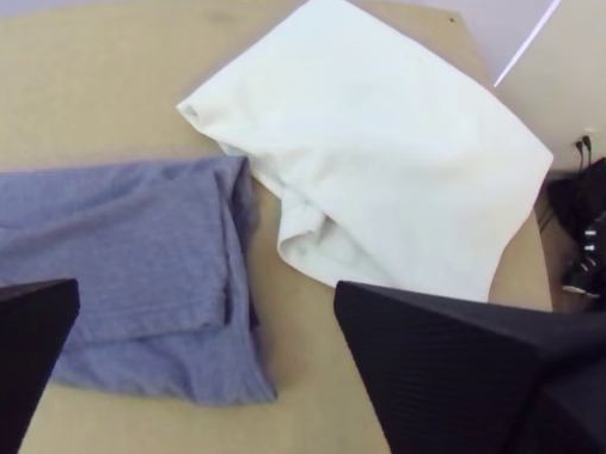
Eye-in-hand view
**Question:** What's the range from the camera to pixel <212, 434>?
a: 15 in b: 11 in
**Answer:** b: 11 in

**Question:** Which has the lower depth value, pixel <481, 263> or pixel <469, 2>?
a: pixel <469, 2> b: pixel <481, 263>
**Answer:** b: pixel <481, 263>

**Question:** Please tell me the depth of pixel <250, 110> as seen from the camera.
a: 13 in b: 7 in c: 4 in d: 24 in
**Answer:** a: 13 in

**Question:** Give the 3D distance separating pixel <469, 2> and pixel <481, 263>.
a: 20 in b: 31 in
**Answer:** a: 20 in

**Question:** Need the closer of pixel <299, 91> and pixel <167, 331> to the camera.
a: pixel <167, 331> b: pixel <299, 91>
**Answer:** a: pixel <167, 331>

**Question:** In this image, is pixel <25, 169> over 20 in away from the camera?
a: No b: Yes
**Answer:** a: No

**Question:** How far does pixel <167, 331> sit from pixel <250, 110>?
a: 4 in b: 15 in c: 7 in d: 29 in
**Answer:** c: 7 in

